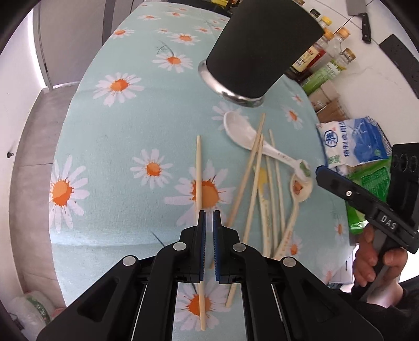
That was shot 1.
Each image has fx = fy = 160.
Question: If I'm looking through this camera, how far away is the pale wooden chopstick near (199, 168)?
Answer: 153 mm

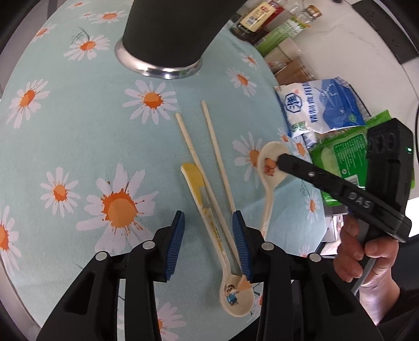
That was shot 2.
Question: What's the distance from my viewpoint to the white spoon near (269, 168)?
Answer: 162 mm

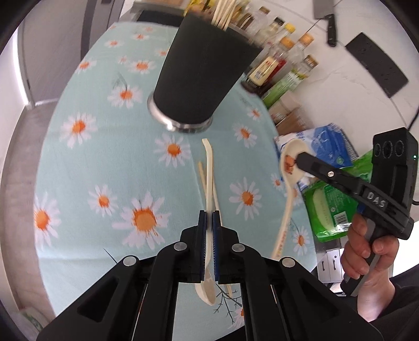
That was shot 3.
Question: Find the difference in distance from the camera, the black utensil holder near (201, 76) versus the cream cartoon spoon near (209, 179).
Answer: 26 mm

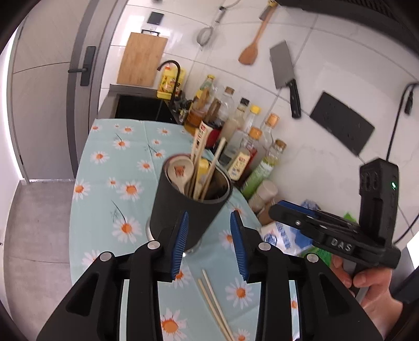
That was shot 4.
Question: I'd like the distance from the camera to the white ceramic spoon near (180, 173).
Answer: 257 mm

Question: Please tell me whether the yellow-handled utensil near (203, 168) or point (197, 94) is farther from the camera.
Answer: point (197, 94)

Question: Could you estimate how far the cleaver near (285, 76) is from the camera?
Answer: 393 mm

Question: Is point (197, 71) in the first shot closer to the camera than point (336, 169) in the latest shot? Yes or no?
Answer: yes

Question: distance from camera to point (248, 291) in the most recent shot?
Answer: 266 mm

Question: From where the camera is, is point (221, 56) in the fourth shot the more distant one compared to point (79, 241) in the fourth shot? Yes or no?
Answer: yes

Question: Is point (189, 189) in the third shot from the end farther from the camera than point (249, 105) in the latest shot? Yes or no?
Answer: no

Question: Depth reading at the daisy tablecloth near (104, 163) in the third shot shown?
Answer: 169 mm

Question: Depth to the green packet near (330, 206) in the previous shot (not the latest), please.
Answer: 271 mm

